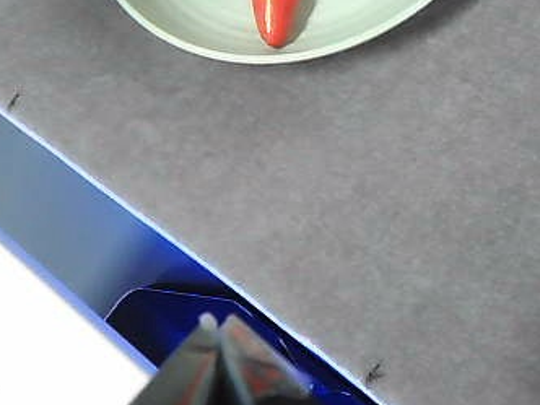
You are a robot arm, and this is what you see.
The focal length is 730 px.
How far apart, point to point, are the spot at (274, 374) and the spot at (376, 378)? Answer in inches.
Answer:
7.5 inches.
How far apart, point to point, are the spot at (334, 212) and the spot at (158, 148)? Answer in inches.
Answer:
3.4 inches.
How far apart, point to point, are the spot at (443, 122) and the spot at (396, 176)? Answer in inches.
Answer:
1.2 inches.
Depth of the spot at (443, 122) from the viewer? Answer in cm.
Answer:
30.7 centimeters.
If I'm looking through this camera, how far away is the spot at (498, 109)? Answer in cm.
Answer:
30.3 centimeters.
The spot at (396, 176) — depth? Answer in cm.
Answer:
30.6 centimeters.
